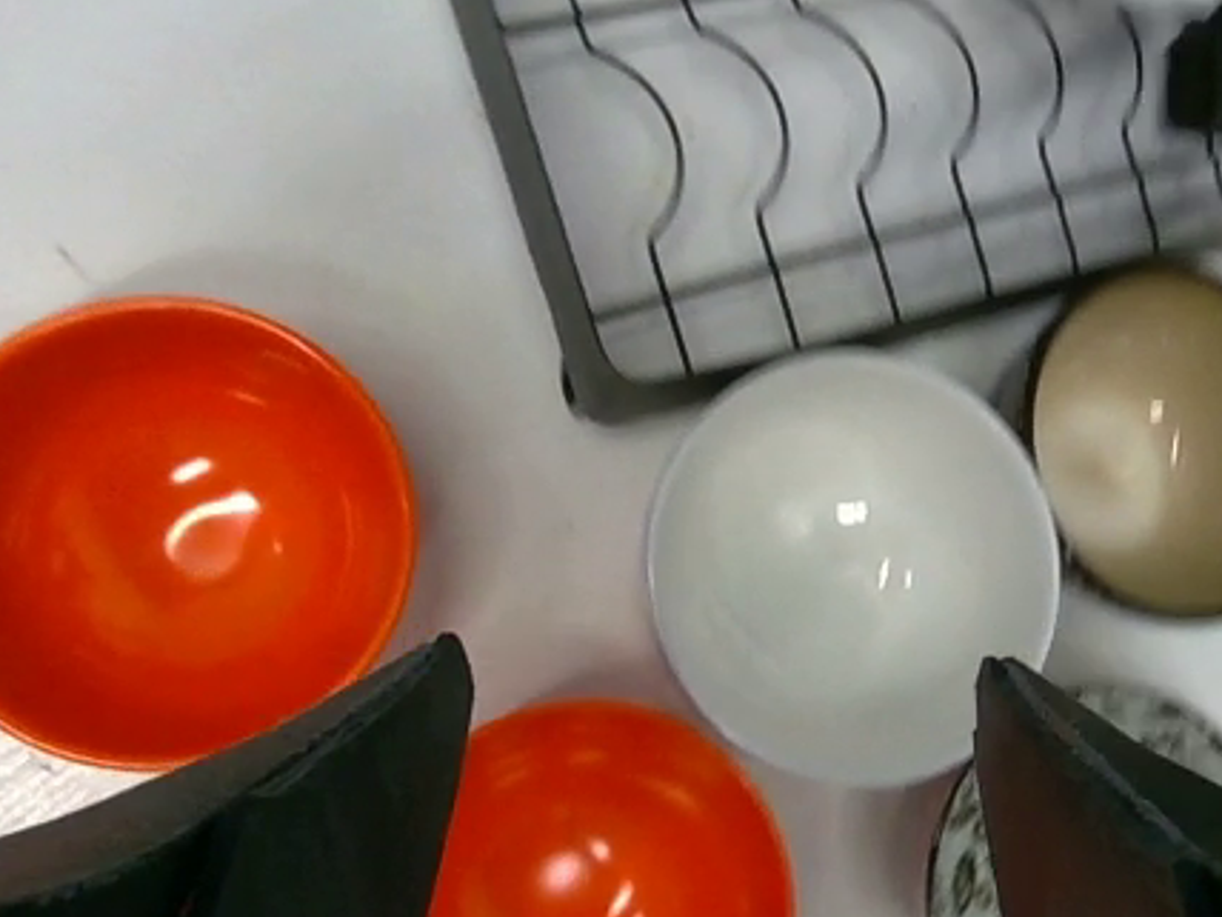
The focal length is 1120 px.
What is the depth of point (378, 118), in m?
0.34
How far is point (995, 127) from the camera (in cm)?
38.1
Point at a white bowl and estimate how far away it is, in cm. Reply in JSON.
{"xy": [855, 544], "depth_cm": 37.0}
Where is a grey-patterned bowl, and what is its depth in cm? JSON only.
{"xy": [960, 887], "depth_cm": 35.8}
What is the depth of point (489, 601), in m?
0.34
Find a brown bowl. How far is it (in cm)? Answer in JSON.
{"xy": [1163, 407], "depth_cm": 39.0}
